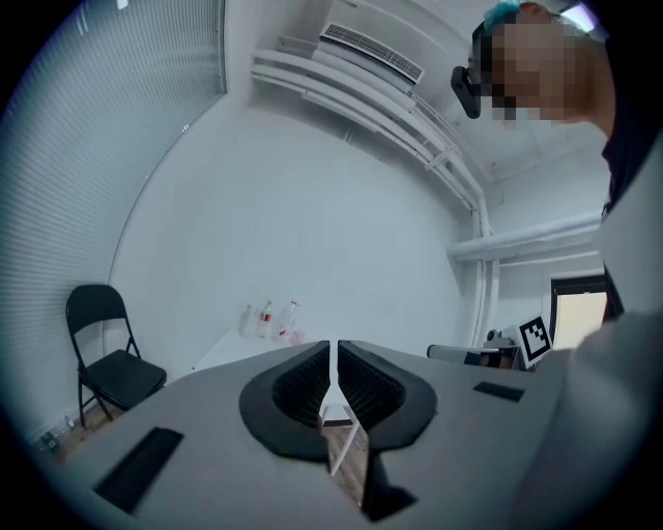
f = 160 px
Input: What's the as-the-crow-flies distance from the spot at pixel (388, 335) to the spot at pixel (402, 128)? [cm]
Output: 198.6 centimetres
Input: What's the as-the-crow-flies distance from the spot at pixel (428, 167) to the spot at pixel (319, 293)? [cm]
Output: 179.8 centimetres
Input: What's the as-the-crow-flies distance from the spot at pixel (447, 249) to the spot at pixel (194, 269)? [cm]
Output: 256.8 centimetres
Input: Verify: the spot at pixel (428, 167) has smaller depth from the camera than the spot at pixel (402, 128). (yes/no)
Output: No
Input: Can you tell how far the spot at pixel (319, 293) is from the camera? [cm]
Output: 111.4 centimetres
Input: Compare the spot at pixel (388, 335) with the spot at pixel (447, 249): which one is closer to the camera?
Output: The spot at pixel (388, 335)
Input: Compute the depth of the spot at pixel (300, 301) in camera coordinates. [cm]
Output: 106.0 centimetres
